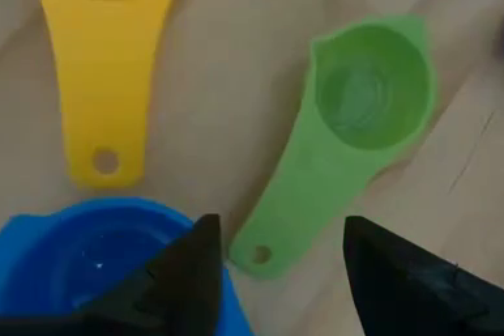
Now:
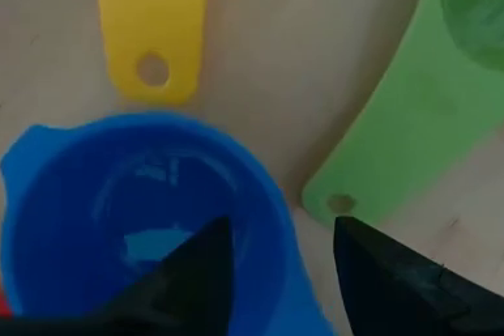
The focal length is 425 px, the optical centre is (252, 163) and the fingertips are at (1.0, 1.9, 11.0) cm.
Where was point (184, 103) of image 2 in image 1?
[131, 186]
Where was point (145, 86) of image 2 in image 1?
[100, 175]
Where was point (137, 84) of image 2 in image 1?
[93, 173]
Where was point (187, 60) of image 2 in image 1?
[134, 153]
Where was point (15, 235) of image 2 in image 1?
[0, 303]
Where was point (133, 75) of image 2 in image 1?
[90, 166]
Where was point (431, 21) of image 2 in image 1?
[310, 114]
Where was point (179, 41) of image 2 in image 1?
[128, 140]
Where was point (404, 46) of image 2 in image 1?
[294, 134]
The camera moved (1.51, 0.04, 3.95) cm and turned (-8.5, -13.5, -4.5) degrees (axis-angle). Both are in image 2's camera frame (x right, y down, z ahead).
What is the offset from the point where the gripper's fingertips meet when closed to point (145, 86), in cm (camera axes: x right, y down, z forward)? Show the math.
In image 1: (100, 175)
Lens distortion: small
Without the rotation = (100, 175) rotated by (8.5, 13.5, 4.5) degrees = (207, 105)
Disparity in x = 207 - 145 = 62 px
Pixels from centre = 207 - 252 = -45 px
Depth = (focal length * move right - pixels from centre * move ahead) / disparity = (425 * 1.51 - (-45) * 3.95) / 62 = (641.75 - (-177.75)) / 62 = 819.5 / 62 = 13.2 cm
Right of the camera = (x - centre x) * depth / focal length = (145 - 252) * 13.2 / 425 = -3.3 cm
Down from the camera = (y - centre y) * depth / focal length = (86 - 163) * 13.2 / 425 = -2.4 cm
From the fingertips = (right, down, depth) - fingertips = (-3.3, -2.4, 13.2) - (1.0, 1.9, 11.0) = (-4.3, -4.3, 2.2) cm
Between the fingers? no
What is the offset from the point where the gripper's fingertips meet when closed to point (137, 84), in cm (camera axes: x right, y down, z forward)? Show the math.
In image 1: (93, 173)
Lens distortion: small
Without the rotation = (93, 173) rotated by (8.5, 13.5, 4.5) degrees = (201, 103)
Disparity in x = 201 - 137 = 64 px
Pixels from centre = 201 - 252 = -51 px
Depth = (focal length * move right - pixels from centre * move ahead) / disparity = (425 * 1.51 - (-51) * 3.95) / 64 = (641.75 - (-201.45)) / 64 = 843.2 / 64 = 13.2 cm
Right of the camera = (x - centre x) * depth / focal length = (137 - 252) * 13.2 / 425 = -3.6 cm
Down from the camera = (y - centre y) * depth / focal length = (84 - 163) * 13.2 / 425 = -2.5 cm
From the fingertips = (right, down, depth) - fingertips = (-3.6, -2.5, 13.2) - (1.0, 1.9, 11.0) = (-4.6, -4.4, 2.2) cm
Between the fingers? no
